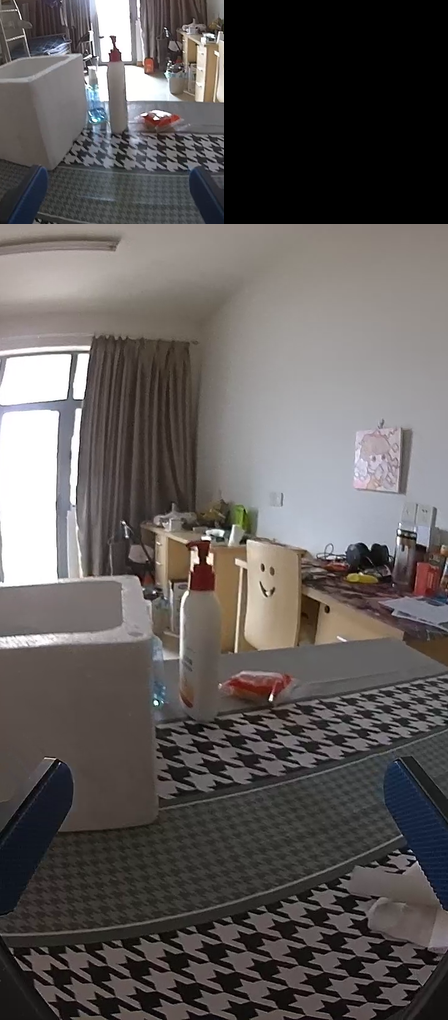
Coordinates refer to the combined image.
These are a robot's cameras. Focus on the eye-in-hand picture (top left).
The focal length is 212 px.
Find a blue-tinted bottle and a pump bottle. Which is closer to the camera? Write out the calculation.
Blue-tinted bottle: at (94, 107), depth ≈ 47.0 cm
Pump bottle: at (117, 97), depth ≈ 40.7 cm
Comparison: 40.7 < 47.0
Closer to the camera: pump bottle
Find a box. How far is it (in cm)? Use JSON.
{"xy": [31, 107], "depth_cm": 28.3}
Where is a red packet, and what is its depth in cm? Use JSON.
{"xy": [157, 119], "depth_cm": 43.6}
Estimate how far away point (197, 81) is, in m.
2.06
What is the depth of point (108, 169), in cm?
34.0
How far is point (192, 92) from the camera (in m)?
2.51
